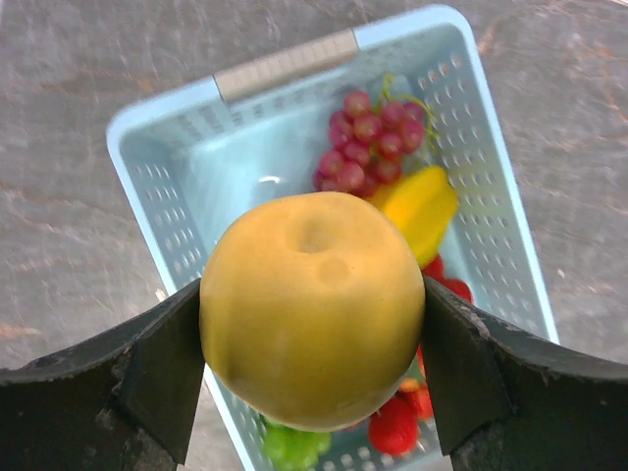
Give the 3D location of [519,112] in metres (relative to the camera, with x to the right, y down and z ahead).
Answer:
(0.162, -0.099, 0.308)

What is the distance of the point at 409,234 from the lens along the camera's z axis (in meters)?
0.240

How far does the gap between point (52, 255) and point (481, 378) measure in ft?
0.995

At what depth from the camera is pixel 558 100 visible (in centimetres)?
31.0

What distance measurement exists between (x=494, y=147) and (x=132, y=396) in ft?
0.724

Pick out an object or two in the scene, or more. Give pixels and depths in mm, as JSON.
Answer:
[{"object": "light blue basket", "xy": [168, 217], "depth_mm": 235}, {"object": "round yellow fruit", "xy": [312, 295], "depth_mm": 102}]

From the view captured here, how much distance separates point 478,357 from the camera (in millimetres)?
87

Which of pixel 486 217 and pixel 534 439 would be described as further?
pixel 486 217

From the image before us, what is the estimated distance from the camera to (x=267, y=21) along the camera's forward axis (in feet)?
0.914

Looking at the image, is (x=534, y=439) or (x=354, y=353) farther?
(x=354, y=353)

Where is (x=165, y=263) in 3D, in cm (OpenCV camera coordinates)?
(-8.4, 1.5, 20.6)

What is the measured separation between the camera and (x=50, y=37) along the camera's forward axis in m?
0.264

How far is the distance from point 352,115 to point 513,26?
0.523ft

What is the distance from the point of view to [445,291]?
0.408 feet

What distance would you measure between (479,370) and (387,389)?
0.034 meters

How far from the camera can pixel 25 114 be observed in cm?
26.7

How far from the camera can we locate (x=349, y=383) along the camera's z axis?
103 mm
